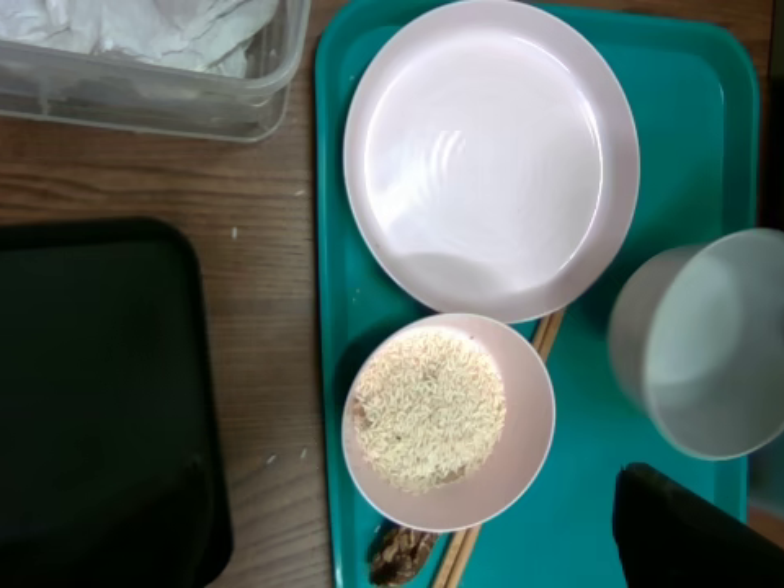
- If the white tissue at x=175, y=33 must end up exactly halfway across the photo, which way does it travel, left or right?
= right
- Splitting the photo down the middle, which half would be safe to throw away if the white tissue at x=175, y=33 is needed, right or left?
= right
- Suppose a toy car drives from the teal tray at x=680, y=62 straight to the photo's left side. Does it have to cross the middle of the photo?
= yes
